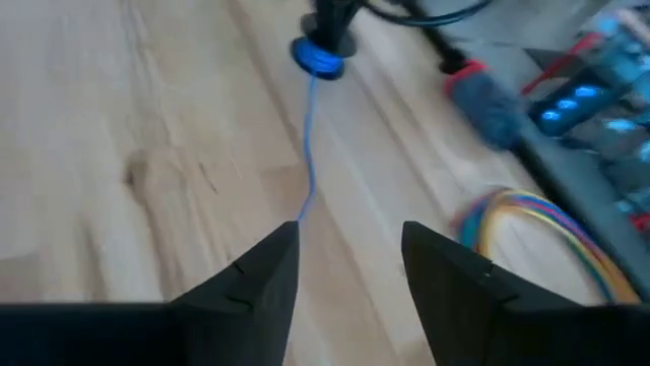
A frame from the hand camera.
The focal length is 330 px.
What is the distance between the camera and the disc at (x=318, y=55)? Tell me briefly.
The disc at (x=318, y=55) sits about 0.344 m away.
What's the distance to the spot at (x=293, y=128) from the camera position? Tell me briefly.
Around 0.304 m.
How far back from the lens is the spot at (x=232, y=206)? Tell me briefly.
Looks like 0.239 m.
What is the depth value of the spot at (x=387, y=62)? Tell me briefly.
Somewhere near 0.430 m.
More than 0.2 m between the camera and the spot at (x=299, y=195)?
yes
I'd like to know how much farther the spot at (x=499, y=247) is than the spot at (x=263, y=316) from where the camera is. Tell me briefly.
The spot at (x=499, y=247) is 0.262 m farther back.
